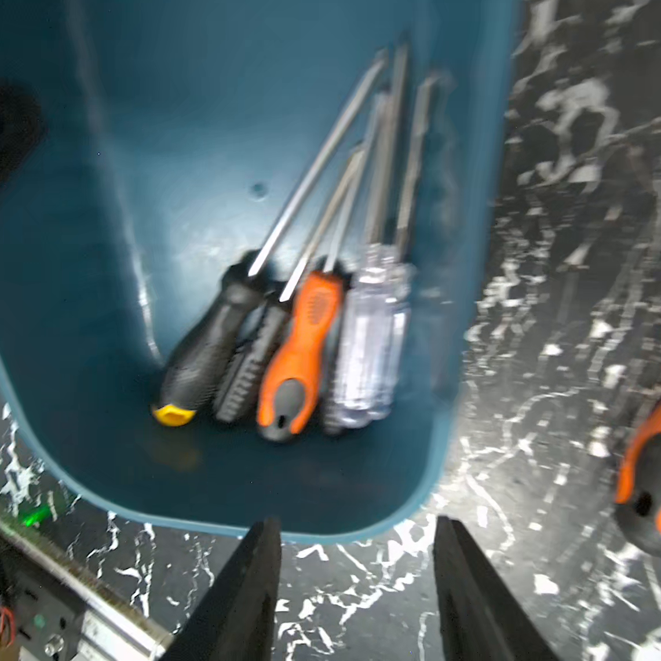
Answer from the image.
the orange-handled screwdriver at (300,358) lateral offset (centimeters; count right as positive): -3.0
end effector to the orange-handled screwdriver at (300,358) axial (centimeters): 9.8
